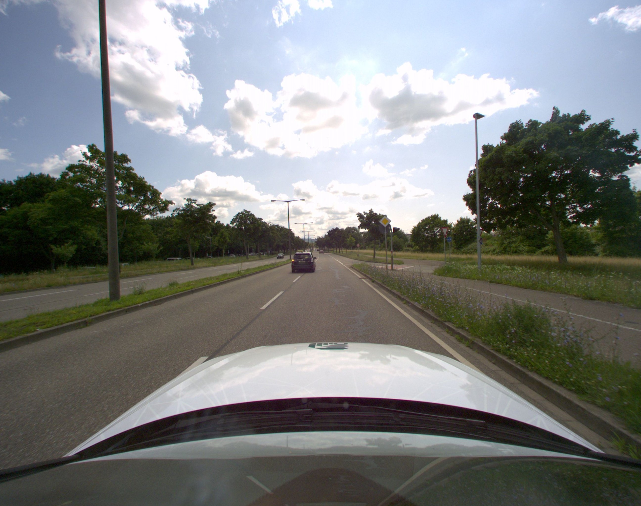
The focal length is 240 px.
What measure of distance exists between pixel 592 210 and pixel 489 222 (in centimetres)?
637

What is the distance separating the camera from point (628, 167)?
54.1 feet

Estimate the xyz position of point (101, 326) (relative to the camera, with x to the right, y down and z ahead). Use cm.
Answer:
(-487, 160, 523)

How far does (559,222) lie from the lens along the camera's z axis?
2078 centimetres

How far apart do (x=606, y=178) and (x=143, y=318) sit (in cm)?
2779

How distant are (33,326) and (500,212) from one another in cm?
2780

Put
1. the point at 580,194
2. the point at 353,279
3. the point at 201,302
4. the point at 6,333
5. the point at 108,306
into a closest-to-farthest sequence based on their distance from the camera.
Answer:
the point at 6,333 → the point at 108,306 → the point at 201,302 → the point at 353,279 → the point at 580,194

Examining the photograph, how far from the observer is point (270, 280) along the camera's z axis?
13619 millimetres

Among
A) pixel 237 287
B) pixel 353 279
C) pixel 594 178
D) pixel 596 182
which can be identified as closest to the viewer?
pixel 237 287

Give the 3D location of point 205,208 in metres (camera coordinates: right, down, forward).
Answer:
(-15.96, -5.66, 32.05)

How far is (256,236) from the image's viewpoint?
59.8 meters

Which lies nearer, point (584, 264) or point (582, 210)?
point (584, 264)

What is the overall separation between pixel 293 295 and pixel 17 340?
613cm

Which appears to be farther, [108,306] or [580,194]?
[580,194]

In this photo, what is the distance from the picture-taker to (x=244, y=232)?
197 ft

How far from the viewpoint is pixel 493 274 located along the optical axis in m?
9.57

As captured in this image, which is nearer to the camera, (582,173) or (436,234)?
(582,173)

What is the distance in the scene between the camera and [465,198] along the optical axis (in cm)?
2136

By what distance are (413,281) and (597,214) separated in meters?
20.1

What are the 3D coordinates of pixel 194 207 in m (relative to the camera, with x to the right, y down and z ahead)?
(-17.86, -5.99, 32.75)

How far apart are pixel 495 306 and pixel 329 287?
7.12m

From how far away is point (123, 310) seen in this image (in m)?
6.17

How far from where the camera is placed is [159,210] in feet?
80.7
